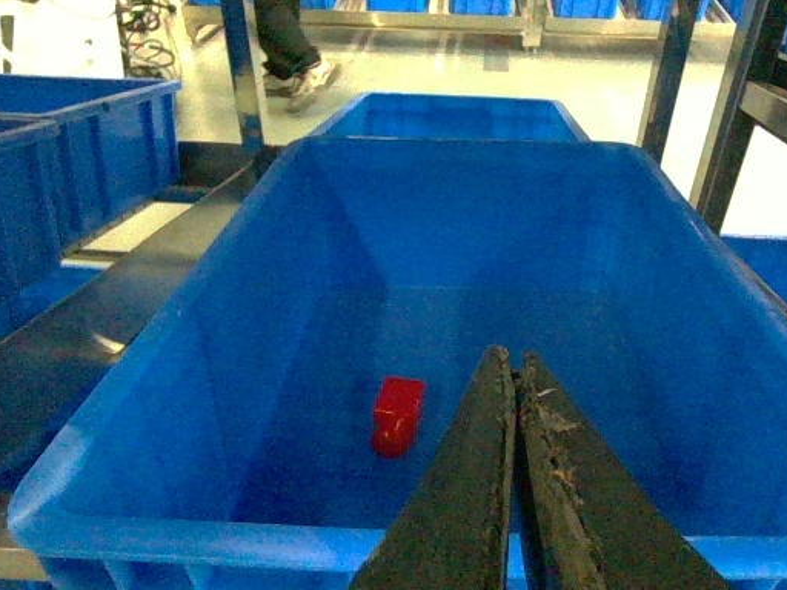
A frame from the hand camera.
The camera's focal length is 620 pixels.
### Is the red block located at (x=398, y=417) more than 2 cm in width? Format: JSON
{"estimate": true}

### How far away from the viewer does the red block located at (x=398, y=417) sit (centimeters)? Format: JSON
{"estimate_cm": 42.6}

### What length does the red block located at (x=398, y=417) have (centimeters)? Format: JSON
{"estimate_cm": 5.7}

